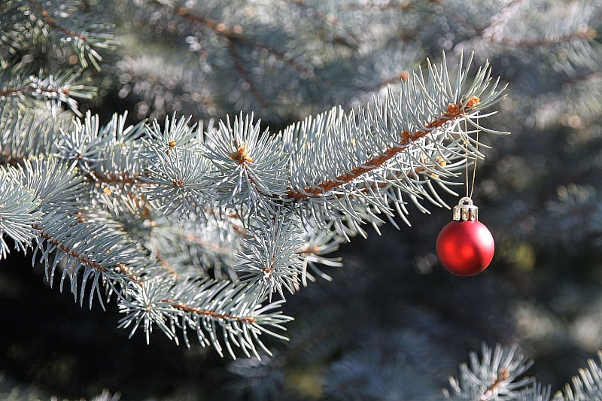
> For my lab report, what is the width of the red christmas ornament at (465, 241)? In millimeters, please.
32 millimeters
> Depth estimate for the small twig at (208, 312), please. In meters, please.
0.449 meters
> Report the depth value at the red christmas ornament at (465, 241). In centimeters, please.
46.8 centimeters
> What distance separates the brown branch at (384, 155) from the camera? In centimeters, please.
40.2 centimeters
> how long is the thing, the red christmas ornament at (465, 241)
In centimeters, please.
4.4 centimeters
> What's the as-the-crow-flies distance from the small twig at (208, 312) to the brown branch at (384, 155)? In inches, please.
5.2 inches
